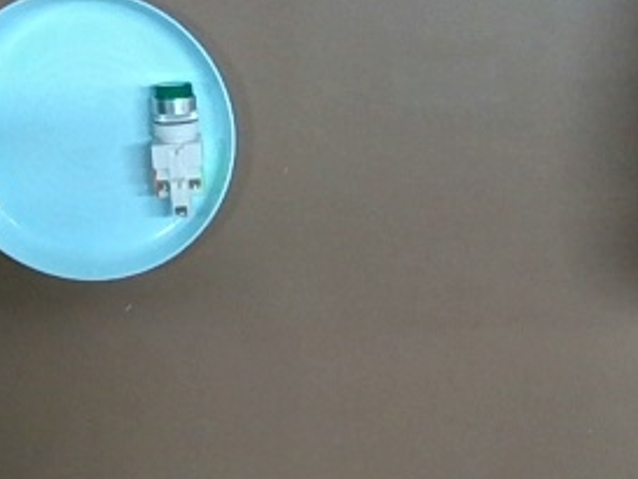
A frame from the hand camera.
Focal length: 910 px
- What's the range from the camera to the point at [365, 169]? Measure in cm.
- 58.2 cm
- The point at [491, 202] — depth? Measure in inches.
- 23.4 in
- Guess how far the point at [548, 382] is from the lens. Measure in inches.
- 25.1 in
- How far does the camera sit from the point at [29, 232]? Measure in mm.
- 575 mm
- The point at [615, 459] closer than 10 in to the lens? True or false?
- false
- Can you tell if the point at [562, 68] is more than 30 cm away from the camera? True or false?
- true
